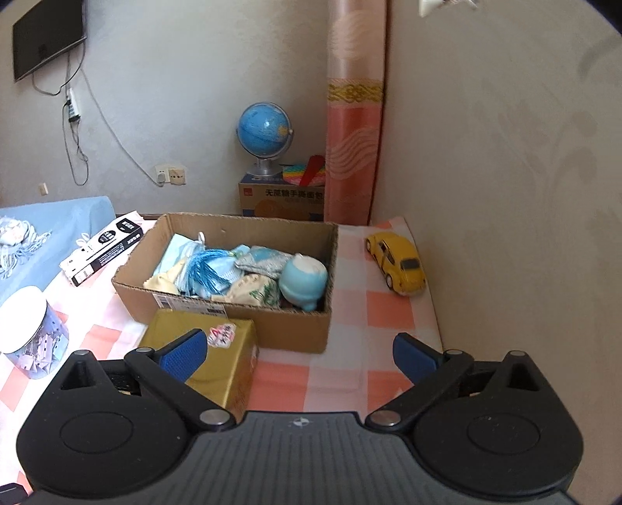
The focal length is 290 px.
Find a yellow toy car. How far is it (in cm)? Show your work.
Position in the image: (396, 255)
Opposite edges: (381, 270), (417, 250)
Size in the image = √((417 − 381)² + (270 − 250)²) = 41 px
Physical size ≈ 5.2 cm
Distance from the camera = focal length × physical size / size in the image = 290 × 5.2 / 41 = 36.8 cm
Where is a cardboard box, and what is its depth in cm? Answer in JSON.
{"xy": [282, 328], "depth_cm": 25.1}
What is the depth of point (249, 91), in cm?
101.1
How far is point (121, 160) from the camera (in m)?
1.228
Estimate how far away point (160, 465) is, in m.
0.039
